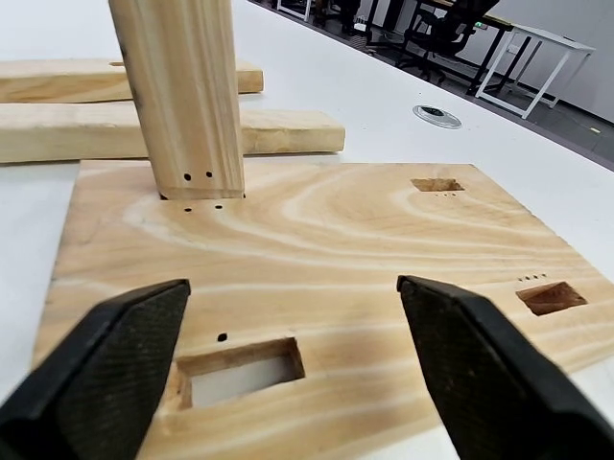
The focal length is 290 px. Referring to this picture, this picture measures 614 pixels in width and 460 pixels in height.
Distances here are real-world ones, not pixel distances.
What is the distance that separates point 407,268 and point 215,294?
0.286 ft

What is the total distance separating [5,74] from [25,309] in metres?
0.20

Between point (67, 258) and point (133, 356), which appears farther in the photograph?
point (67, 258)

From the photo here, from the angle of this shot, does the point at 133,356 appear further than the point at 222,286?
No

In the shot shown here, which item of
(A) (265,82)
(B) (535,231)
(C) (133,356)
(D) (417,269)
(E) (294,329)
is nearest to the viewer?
(C) (133,356)

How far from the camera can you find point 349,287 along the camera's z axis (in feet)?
0.40

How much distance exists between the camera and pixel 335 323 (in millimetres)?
110

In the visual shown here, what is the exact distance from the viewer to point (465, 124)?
38.8 centimetres

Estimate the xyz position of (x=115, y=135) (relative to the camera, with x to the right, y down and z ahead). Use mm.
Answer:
(-120, -78, 189)

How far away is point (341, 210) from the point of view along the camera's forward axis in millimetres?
160

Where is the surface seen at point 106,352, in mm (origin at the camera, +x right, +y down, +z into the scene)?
(-41, 20, 61)

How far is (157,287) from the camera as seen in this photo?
0.09 m

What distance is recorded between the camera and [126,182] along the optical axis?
0.514 ft

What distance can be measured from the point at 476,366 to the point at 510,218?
6.36 inches

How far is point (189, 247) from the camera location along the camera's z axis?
125mm

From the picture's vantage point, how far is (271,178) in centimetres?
17.5

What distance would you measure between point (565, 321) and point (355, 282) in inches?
3.83

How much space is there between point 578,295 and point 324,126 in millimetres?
198

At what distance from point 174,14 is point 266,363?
0.14 meters

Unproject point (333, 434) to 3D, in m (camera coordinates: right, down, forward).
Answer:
(0.010, 0.055, 0.089)

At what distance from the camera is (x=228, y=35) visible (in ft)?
0.40

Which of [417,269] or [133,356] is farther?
[417,269]

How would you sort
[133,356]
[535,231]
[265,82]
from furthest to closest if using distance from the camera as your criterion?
[265,82], [535,231], [133,356]
